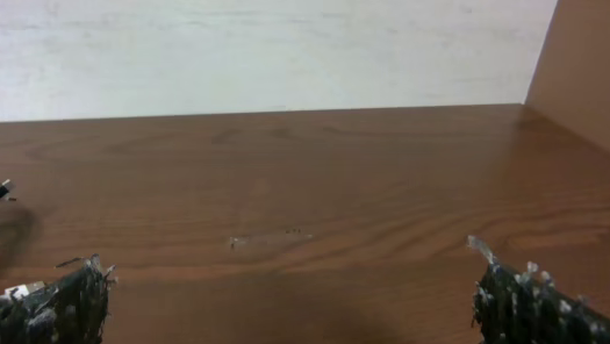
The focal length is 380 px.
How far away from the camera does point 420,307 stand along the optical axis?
1.014 feet

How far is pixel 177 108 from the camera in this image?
592 mm

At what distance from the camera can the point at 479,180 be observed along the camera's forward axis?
478 mm

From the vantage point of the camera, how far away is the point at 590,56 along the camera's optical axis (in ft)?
1.90

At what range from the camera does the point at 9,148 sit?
1.564ft

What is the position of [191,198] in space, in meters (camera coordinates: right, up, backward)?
(-0.126, -0.029, -0.410)

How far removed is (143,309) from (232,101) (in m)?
0.39

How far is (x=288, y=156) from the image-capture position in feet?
1.65

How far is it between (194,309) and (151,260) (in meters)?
0.07

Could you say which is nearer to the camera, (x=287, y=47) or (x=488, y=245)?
(x=488, y=245)

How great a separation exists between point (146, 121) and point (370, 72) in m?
0.37

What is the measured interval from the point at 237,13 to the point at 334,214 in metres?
0.33

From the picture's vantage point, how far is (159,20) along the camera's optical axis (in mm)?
517

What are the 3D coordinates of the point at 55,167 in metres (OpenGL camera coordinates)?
(-0.308, 0.005, -0.444)

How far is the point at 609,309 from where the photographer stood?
322 mm

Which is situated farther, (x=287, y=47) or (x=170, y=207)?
(x=287, y=47)

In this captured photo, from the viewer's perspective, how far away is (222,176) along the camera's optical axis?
45.3cm

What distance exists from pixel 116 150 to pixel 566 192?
567mm

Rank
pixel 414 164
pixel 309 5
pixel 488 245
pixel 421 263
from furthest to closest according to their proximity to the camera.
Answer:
1. pixel 309 5
2. pixel 414 164
3. pixel 488 245
4. pixel 421 263

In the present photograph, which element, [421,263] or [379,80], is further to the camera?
[379,80]

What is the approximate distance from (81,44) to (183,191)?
0.29 meters

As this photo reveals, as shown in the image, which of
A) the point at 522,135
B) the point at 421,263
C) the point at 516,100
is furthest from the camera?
the point at 516,100

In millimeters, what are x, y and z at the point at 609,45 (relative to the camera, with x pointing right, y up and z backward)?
(429, 178, -550)
